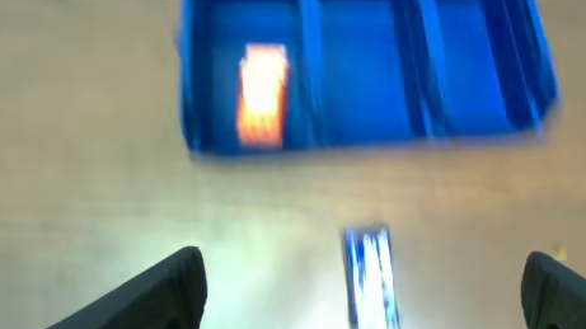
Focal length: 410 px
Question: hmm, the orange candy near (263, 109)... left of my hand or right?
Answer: The orange candy near (263, 109)? left.

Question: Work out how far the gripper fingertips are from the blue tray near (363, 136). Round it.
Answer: I'd put it at 29 cm.

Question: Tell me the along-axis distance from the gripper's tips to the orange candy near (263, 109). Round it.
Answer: Roughly 23 cm.

